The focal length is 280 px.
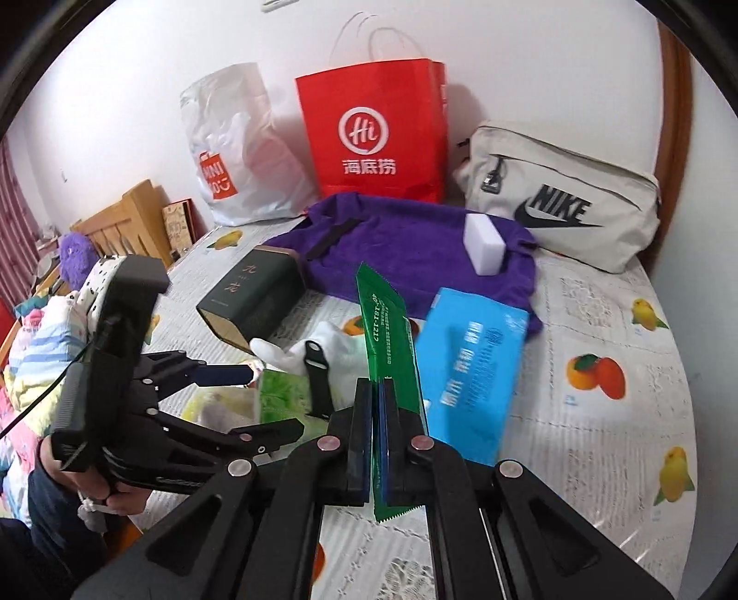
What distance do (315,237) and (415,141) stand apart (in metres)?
0.220

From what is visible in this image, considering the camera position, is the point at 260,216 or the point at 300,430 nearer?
the point at 300,430

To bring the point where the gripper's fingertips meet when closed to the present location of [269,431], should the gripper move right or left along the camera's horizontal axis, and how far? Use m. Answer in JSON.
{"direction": "left", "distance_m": 0.068}

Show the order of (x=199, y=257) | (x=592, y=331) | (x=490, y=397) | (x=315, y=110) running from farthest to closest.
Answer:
(x=199, y=257) → (x=315, y=110) → (x=592, y=331) → (x=490, y=397)

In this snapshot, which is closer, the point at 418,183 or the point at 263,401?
the point at 263,401

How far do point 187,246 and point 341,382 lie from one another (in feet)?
2.866

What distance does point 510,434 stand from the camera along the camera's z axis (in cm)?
21.2

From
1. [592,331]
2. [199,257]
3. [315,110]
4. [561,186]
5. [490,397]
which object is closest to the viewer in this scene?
[490,397]

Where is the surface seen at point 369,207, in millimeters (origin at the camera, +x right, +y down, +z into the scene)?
(-10, -187, 472)

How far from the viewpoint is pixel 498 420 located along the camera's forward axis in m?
0.170

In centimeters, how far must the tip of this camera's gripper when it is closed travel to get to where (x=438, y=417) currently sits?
7.0

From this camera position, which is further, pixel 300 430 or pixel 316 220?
pixel 316 220

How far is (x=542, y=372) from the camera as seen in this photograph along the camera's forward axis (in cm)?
24.7

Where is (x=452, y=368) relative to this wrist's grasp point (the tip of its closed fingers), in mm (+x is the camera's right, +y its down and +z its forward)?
(56, 3, 71)

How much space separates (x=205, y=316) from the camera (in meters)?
0.292

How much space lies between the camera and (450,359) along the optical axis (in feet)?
0.678

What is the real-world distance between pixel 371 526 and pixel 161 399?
182 mm

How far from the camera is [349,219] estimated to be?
47.6cm

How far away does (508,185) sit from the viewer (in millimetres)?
363

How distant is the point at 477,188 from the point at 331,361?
34.8 centimetres

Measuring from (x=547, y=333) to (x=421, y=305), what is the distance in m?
0.150

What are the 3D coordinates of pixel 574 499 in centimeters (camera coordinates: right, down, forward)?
(16.7, 15.6, 15.5)

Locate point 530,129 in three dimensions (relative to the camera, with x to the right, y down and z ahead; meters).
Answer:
(0.240, -0.284, 0.320)

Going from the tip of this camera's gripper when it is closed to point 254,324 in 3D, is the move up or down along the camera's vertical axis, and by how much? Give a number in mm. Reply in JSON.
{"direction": "up", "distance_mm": 25}

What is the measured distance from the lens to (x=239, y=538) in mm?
40

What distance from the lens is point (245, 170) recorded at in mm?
413
